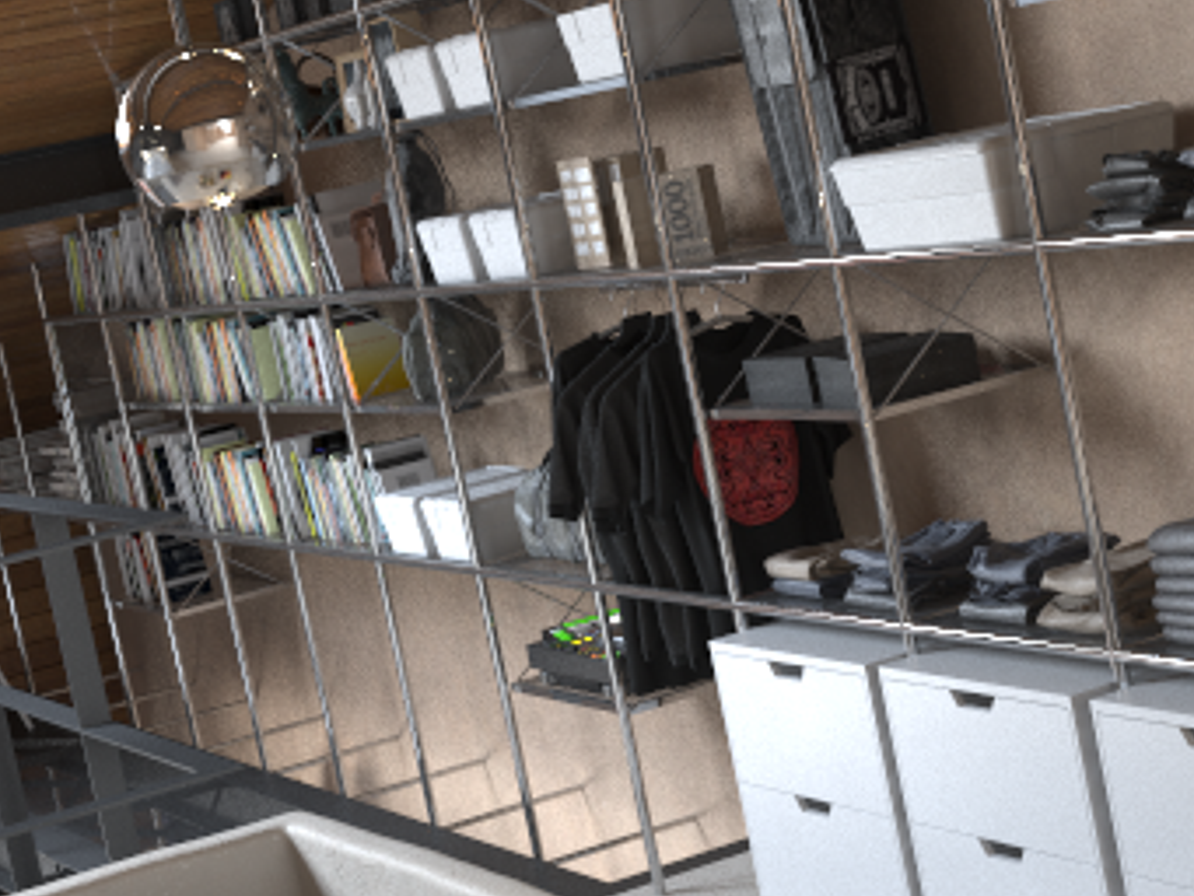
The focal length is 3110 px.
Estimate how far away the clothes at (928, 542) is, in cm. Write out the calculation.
Edge pixels: (848, 551), (989, 540)
Real size ≈ 22.9 cm
Size in pixels = √((989 - 848)² + (551 - 540)²) = 141 px
Depth = focal length · real size / size in pixels = 3110 · 22.9 / 141 = 505.1 cm
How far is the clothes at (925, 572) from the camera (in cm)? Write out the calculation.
Edge pixels: (855, 558), (977, 561)
Real size ≈ 19.9 cm
Size in pixels = √((977 - 855)² + (561 - 558)²) = 122 px
Depth = focal length · real size / size in pixels = 3110 · 19.9 / 122 = 507.3 cm
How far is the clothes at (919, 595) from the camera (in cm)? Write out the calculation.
Edge pixels: (845, 596), (967, 591)
Real size ≈ 19.8 cm
Size in pixels = √((967 - 845)² + (596 - 591)²) = 122 px
Depth = focal length · real size / size in pixels = 3110 · 19.8 / 122 = 504.7 cm
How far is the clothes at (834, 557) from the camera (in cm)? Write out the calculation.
Edge pixels: (764, 568), (887, 556)
Real size ≈ 21.0 cm
Size in pixels = √((887 - 764)² + (568 - 556)²) = 124 px
Depth = focal length · real size / size in pixels = 3110 · 21.0 / 124 = 526.7 cm
